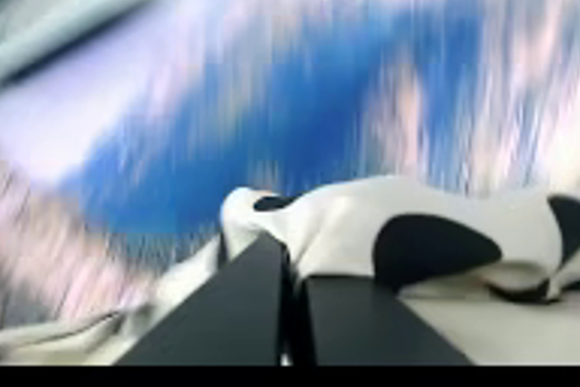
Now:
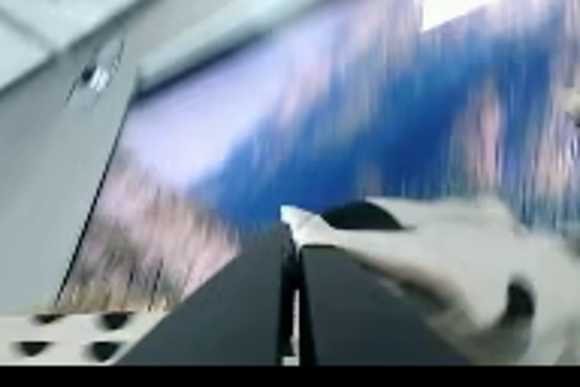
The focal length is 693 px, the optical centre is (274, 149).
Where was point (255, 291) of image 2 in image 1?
on the gripper
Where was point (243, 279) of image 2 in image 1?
on the gripper
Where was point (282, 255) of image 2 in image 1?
on the gripper
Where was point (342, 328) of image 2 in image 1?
on the gripper
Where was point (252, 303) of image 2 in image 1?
on the gripper
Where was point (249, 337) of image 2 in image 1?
on the gripper
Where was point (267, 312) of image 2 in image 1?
on the gripper
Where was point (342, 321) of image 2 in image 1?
on the gripper
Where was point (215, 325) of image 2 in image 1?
on the gripper
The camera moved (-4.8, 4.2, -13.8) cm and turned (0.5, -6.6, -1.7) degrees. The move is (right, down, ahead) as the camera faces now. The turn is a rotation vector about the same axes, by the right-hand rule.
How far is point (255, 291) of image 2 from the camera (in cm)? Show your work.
In image 1: it moves with the camera, so can't triangulate
Depth by eye ≈ 15.5 cm
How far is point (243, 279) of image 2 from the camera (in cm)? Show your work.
In image 1: it moves with the camera, so can't triangulate
Depth by eye ≈ 16.1 cm
